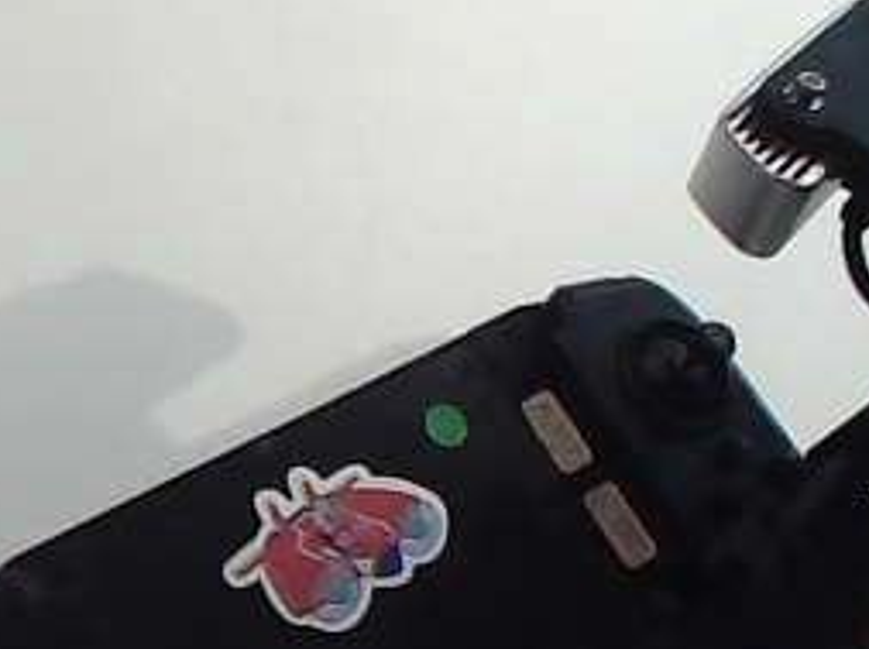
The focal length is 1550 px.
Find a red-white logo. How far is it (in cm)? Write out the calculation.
Location: (334, 547)
Edges: (255, 511), (413, 579)
Size in the image = √((413 − 255)² + (579 − 511)²) = 172 px
Actual size ≈ 3.7 cm
Distance = focal length × actual size / size in the image = 1550 × 3.7 / 172 = 33.3 cm
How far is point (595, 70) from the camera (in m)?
0.47
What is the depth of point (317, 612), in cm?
32.3
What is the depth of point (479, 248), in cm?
42.1
